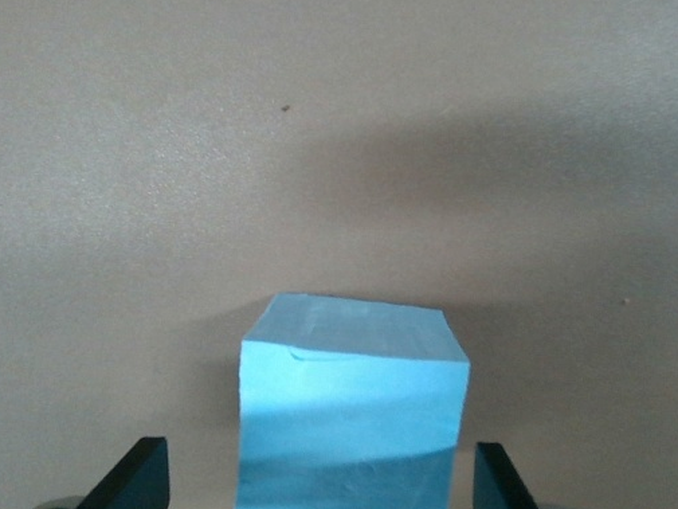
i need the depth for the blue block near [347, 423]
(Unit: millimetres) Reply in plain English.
The distance between the lens and the blue block near [347, 423] is 128 millimetres.
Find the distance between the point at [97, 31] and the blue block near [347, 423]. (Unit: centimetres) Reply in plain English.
The point at [97, 31] and the blue block near [347, 423] are 14.7 centimetres apart.
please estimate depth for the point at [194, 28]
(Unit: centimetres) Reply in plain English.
Seen from the camera, the point at [194, 28] lies at a depth of 17.2 centimetres.
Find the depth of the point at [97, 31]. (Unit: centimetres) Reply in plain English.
The depth of the point at [97, 31] is 17.4 centimetres.
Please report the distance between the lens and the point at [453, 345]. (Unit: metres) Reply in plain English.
The depth of the point at [453, 345] is 0.140 metres.
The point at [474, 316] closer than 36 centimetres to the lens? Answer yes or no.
Yes
